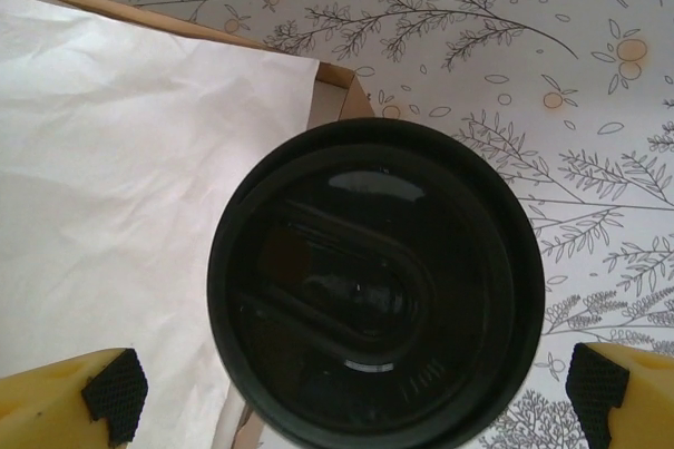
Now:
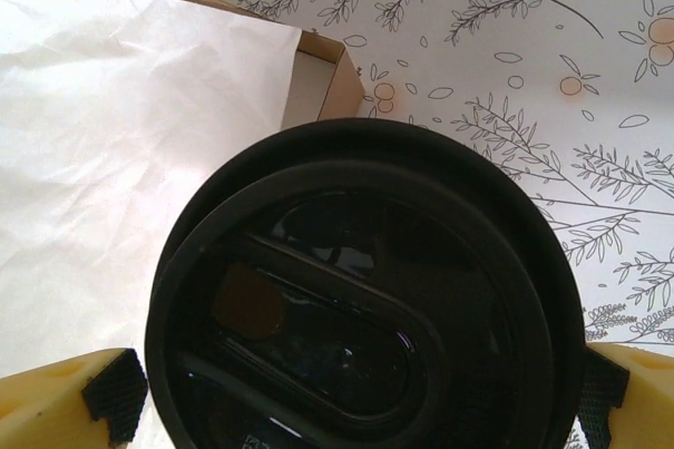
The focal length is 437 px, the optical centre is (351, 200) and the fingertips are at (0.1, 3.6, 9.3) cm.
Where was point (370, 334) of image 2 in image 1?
[376, 274]
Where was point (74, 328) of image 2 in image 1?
[129, 320]
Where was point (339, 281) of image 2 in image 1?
[351, 232]
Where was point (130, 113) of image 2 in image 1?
[179, 136]
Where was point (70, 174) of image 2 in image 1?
[128, 189]
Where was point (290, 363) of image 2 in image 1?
[316, 299]
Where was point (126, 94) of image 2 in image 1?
[175, 120]
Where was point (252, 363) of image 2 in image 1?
[287, 299]
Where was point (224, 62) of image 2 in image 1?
[256, 91]
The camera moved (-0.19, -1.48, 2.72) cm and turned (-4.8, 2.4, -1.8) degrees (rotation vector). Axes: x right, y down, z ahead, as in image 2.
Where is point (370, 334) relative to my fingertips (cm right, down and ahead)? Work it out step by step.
In image 1: (376, 274)
Lens distortion: small
Without the rotation = (376, 274) rotated by (4.8, -2.4, 1.8) degrees = (356, 237)
Parallax in y = 237 - 334 = -97 px
Pixels from centre = 237 - 200 = 37 px
Depth = (focal length * move down - pixels from centre * move ahead) / parallax = (437 * (-1.48) - 37 * 2.72) / (-97) = (-646.76 - 100.64) / (-97) = -747.4 / (-97) = 7.7 cm
Right of the camera = (x - centre x) * depth / focal length = (370 - 351) * 7.7 / 437 = 0.3 cm
Down from the camera = (y - centre y) * depth / focal length = (334 - 200) * 7.7 / 437 = 2.4 cm
From the fingertips = (right, down, depth) - fingertips = (0.3, 2.4, 7.7) - (0.1, 3.6, 9.3) = (0.2, -1.2, -1.6) cm
Would closing now pinch that exact spot? maybe
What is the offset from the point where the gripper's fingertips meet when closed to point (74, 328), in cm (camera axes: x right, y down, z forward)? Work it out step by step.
In image 1: (129, 320)
Lens distortion: small
Without the rotation = (129, 320) rotated by (4.8, -2.4, 1.8) degrees = (107, 276)
Parallax in y = 276 - 328 = -52 px
Pixels from centre = 276 - 200 = 76 px
Depth = (focal length * move down - pixels from centre * move ahead) / parallax = (437 * (-1.48) - 76 * 2.72) / (-52) = (-646.76 - 206.72) / (-52) = -853.48 / (-52) = 16.4 cm
Right of the camera ~ -10.6 cm
Down from the camera ~ 4.9 cm
From the fingertips = (right, down, depth) - fingertips = (-10.6, 4.9, 16.4) - (0.1, 3.6, 9.3) = (-10.7, 1.3, 7.1) cm
Would closing now pinch that exact spot? no
